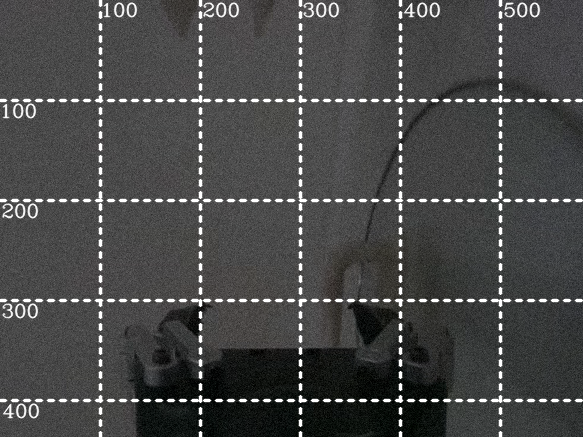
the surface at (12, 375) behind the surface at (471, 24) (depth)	24.7 cm
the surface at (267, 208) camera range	56.8 cm
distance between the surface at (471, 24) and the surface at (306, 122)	33.0 cm
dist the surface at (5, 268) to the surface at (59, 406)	20.9 cm
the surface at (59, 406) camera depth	51.8 cm
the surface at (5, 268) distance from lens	50.7 cm
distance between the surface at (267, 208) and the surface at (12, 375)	42.9 cm
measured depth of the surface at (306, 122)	57.7 cm
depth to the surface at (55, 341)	51.8 cm
